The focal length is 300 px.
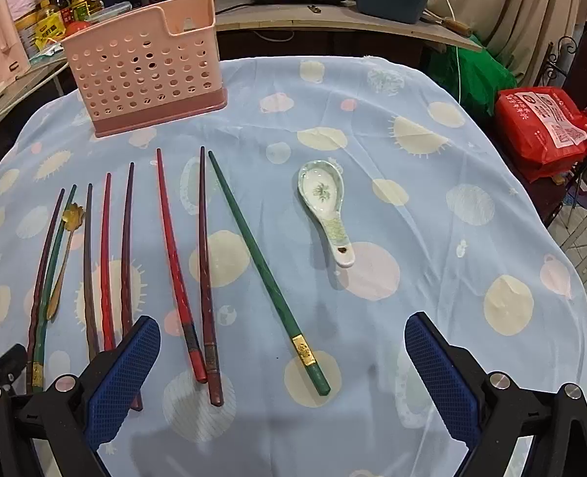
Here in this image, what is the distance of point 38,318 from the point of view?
180 mm

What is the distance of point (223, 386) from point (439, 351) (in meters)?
0.131

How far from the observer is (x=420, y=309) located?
19.1cm

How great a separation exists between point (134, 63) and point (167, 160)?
12.9 centimetres

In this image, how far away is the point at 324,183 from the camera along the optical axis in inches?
10.19

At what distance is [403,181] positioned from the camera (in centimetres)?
26.2

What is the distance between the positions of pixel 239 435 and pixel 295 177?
207mm

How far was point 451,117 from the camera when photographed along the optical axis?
0.324 m

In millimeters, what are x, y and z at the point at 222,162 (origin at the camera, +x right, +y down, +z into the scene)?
(-68, -73, 280)

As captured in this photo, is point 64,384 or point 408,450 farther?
point 408,450

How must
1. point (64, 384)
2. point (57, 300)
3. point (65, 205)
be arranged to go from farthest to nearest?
point (65, 205), point (57, 300), point (64, 384)

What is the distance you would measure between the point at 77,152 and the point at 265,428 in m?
0.376

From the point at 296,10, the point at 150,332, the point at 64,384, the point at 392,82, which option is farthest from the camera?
the point at 296,10

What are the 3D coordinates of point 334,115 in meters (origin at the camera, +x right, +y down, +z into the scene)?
(0.048, -0.141, 0.326)

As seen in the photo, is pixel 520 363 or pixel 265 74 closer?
pixel 520 363

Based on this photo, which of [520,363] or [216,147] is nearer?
[520,363]

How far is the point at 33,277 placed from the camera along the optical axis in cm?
20.4

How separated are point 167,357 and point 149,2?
1010mm

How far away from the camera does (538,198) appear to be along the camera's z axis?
0.679 metres

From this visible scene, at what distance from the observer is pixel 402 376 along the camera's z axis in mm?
166

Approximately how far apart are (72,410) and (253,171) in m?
0.243

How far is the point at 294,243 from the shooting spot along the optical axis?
8.90 inches

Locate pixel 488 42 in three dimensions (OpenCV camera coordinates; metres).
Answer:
(0.838, -0.821, 0.882)
